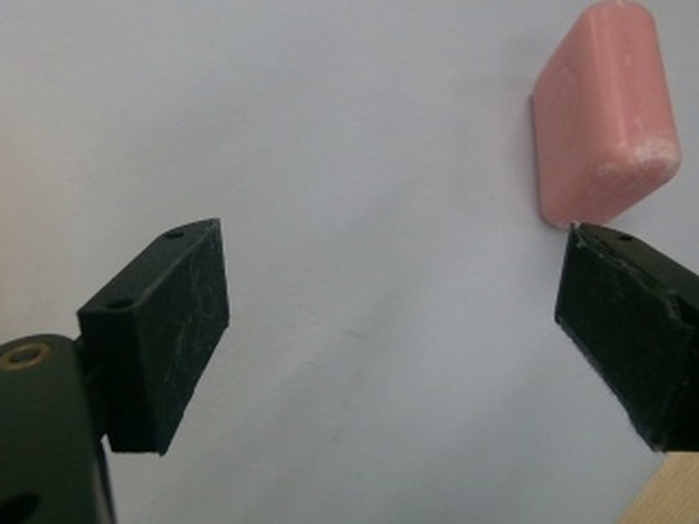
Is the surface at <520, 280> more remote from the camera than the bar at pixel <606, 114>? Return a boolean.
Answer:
true
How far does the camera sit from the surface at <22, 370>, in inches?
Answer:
around 2.7 in
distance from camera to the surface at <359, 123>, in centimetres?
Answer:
around 21.1 cm
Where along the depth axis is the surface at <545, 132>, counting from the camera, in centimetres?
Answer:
around 20.2 cm
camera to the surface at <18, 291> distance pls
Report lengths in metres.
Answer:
around 0.174 m
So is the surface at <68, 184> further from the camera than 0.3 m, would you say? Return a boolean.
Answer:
false
